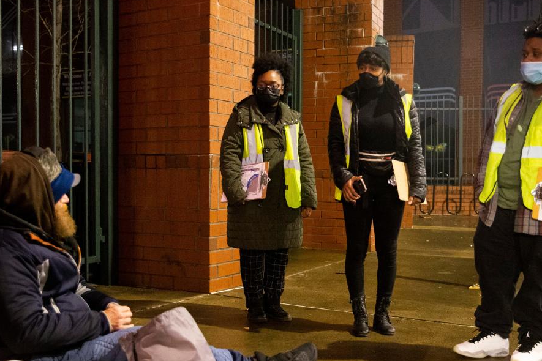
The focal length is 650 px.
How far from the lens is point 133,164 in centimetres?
577

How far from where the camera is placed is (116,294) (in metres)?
5.39

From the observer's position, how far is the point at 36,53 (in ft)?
16.0

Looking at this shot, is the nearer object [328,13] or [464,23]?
[328,13]

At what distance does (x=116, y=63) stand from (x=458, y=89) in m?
15.6

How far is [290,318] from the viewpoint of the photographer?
4.59 m

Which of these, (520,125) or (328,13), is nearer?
(520,125)

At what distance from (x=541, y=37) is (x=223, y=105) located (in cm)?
266

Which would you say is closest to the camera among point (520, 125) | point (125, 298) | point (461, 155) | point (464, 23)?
point (520, 125)

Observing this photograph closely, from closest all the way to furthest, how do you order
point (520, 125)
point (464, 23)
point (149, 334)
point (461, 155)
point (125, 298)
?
point (149, 334)
point (520, 125)
point (125, 298)
point (461, 155)
point (464, 23)

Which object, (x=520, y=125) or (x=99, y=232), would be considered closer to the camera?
(x=520, y=125)

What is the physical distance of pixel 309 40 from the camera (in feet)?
27.1

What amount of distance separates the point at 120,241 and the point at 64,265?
10.9 ft

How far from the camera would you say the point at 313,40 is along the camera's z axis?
8.26 meters

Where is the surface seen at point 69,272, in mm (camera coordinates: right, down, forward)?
(-799, 366, 2605)

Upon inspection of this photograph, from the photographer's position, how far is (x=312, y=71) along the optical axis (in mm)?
8258

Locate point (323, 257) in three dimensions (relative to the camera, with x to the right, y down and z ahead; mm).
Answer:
(613, 894, 7573)

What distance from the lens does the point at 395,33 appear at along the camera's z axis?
20.5 metres

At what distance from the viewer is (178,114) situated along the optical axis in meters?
5.50

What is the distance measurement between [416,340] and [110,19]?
3.74 metres

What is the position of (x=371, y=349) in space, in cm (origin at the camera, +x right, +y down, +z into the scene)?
(60, 102, 388)

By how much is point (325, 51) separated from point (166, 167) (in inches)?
134

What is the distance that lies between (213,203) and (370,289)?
1.60m
